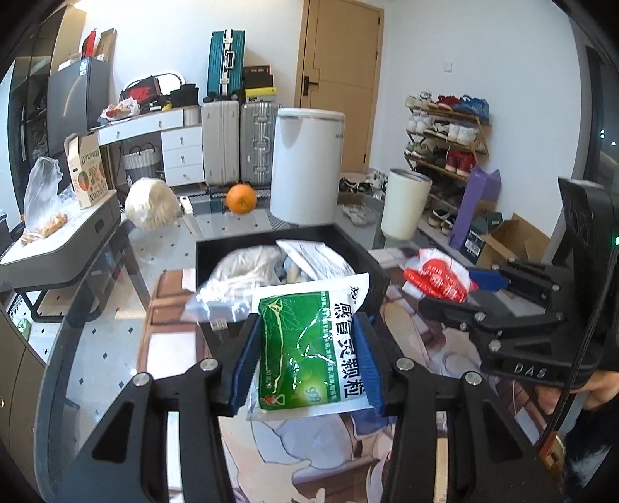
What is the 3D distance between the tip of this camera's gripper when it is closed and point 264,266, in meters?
0.076

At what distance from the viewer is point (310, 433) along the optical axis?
0.508 feet

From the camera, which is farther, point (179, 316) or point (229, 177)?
point (229, 177)

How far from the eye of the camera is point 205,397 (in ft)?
0.192

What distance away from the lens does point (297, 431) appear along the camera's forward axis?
15.6 cm

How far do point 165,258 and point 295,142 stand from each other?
29.8 centimetres

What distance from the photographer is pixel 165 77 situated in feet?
4.518

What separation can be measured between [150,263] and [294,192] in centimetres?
29.0

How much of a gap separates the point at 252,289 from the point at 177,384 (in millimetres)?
102

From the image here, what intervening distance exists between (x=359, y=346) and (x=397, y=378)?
0.101ft

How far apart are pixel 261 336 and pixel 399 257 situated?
13.04 inches

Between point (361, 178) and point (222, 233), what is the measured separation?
229.4 cm

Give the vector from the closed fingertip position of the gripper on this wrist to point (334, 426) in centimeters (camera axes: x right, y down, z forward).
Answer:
(2.2, 10.6, 3.0)

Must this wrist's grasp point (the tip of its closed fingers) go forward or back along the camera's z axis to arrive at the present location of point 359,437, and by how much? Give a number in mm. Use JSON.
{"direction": "forward", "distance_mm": 21}

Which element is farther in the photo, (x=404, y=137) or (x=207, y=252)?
(x=404, y=137)

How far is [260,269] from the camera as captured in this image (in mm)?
184

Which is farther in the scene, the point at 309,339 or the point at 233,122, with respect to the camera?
the point at 233,122

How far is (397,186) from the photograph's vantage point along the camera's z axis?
1.254 feet

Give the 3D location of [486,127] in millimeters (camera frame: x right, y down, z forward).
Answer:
(1237, -900, 1122)

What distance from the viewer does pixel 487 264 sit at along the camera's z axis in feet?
3.581

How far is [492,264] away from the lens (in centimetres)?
105.2

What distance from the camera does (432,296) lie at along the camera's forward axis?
151mm

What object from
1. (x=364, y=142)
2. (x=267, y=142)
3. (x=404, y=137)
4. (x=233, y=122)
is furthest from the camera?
(x=364, y=142)

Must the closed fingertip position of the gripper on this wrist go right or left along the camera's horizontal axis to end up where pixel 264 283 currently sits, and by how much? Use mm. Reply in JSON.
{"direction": "left", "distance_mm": 32}

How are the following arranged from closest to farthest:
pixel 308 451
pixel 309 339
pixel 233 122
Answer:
pixel 309 339 → pixel 308 451 → pixel 233 122

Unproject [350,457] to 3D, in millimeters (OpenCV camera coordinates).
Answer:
(33, 159, 136)

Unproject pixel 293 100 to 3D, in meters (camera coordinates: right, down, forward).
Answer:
(-0.149, -1.545, 1.983)
